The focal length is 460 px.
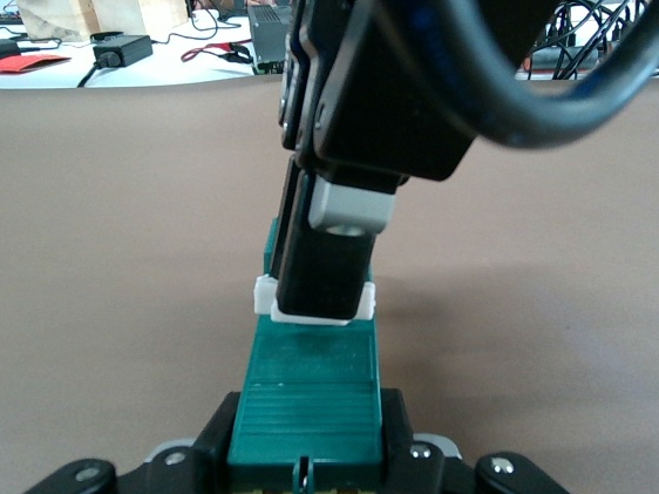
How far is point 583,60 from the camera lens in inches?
22.91

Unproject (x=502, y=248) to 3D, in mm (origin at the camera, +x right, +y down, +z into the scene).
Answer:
(97, 1, 253)

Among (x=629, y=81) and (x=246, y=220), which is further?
(x=246, y=220)

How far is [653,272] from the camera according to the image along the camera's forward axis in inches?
9.04

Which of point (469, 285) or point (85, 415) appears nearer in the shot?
point (85, 415)

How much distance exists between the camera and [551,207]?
0.947ft

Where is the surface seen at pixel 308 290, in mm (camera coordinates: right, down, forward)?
(-6, 13, 139)

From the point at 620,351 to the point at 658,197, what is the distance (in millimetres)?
163

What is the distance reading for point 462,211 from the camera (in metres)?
0.288

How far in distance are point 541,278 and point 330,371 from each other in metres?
0.139

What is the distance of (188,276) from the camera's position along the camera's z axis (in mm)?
241

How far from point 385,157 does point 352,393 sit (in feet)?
0.237

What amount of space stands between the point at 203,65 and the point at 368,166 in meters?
0.638

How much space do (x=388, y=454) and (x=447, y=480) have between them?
1.7 cm

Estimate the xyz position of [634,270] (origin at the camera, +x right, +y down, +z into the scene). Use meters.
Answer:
(0.160, 0.012, 0.231)

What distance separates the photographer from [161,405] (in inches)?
6.85

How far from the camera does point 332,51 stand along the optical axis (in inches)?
4.28

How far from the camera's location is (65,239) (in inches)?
10.82

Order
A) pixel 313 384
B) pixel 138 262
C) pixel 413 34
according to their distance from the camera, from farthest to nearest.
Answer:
pixel 138 262 → pixel 313 384 → pixel 413 34

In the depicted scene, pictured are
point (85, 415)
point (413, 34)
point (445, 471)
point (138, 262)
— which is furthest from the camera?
point (138, 262)

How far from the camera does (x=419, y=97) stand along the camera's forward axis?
0.313ft

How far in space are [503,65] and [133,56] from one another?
0.760 metres
